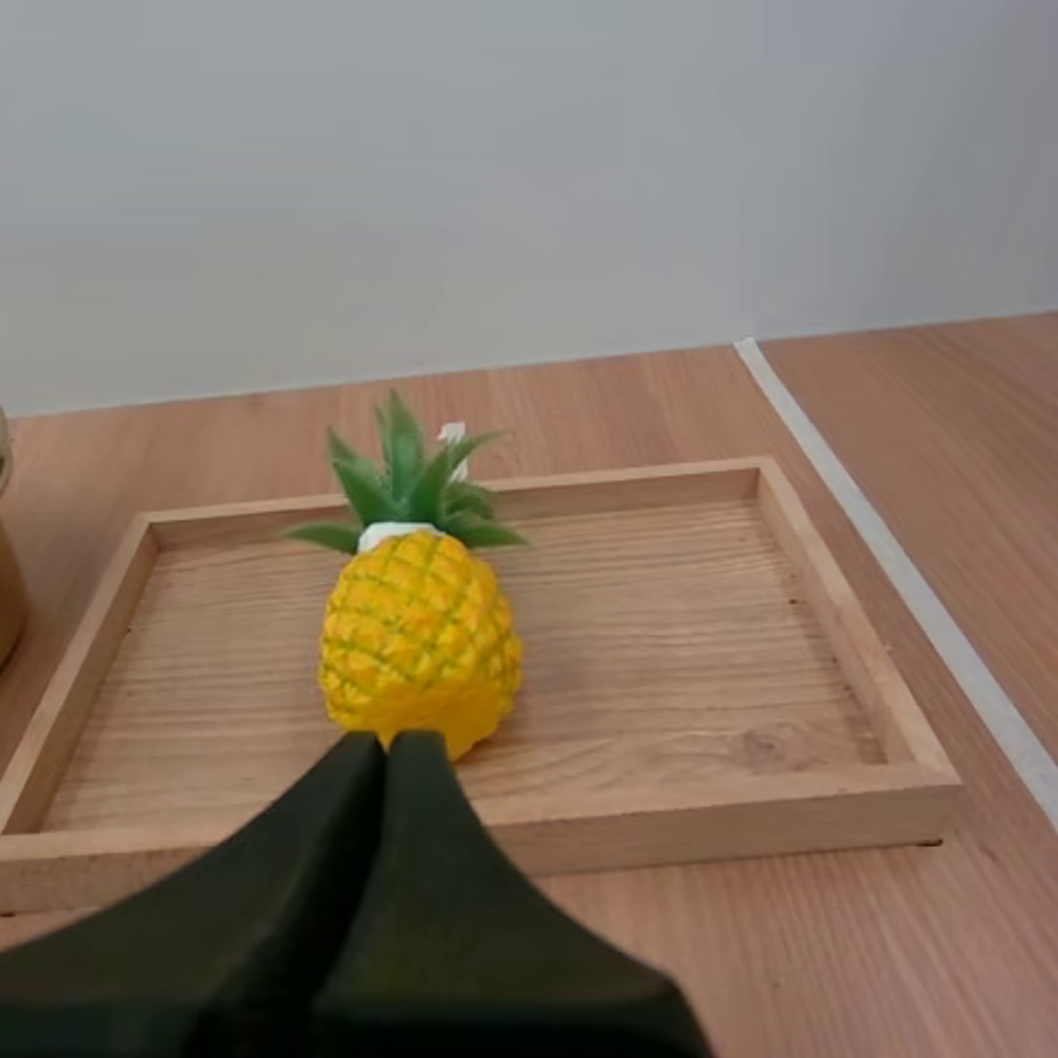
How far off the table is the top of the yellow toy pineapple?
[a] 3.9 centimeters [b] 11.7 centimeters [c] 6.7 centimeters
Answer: c
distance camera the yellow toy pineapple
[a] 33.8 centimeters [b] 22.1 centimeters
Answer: b
